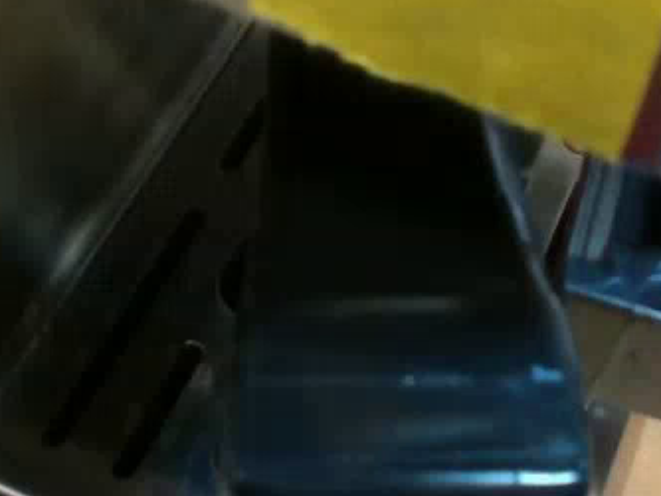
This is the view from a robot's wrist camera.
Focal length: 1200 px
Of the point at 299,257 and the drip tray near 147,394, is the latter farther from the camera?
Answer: Yep
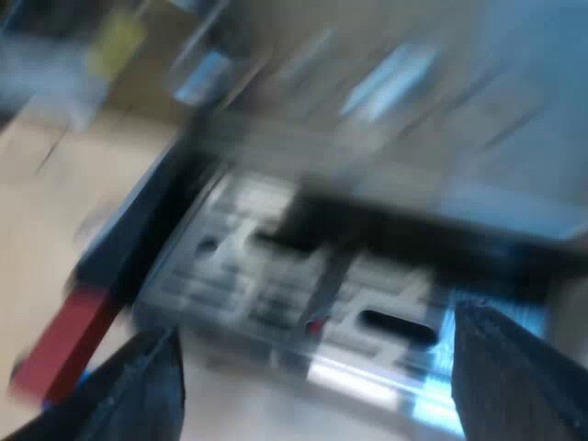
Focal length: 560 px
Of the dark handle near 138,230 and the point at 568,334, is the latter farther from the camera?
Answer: Yep
